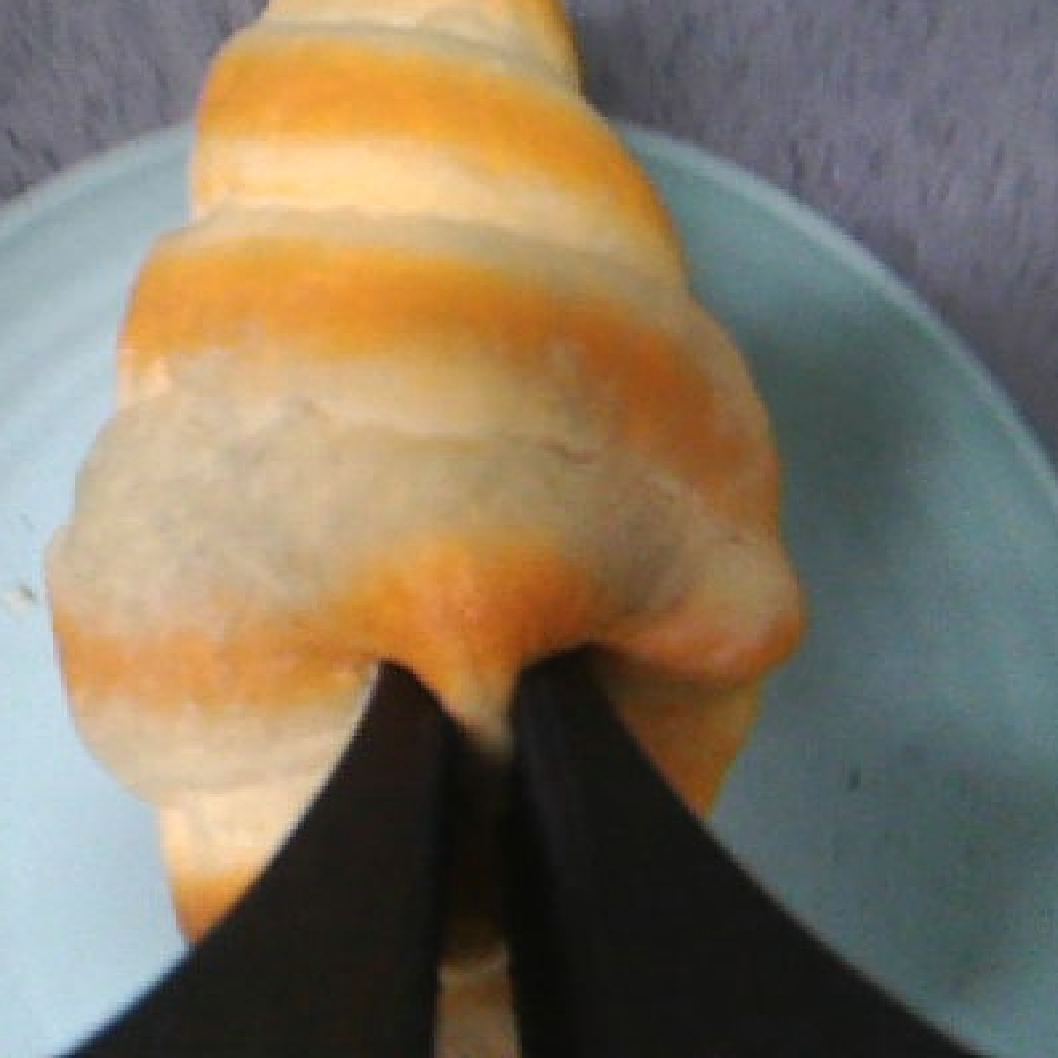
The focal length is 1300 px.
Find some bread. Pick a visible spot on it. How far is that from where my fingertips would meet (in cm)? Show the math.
Where the fingertips would meet: pixel (497, 744), depth ≈ 11.7 cm
Bread: pixel (435, 430), depth ≈ 10.9 cm
Forward = object depth − fingertip depth = 10.9 − 11.7 = -0.8 cm
Right of the fingertips ≈ -0.5 cm
Down from the fingertips ≈ -2.8 cm
Straight-line distance = √(forward² + right² + down²) = √((-0.8)² + (-0.5)² + (-2.8)²) = 3.0 cm
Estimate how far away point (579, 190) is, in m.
0.127
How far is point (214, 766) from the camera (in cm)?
11.0
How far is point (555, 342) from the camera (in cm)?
11.4
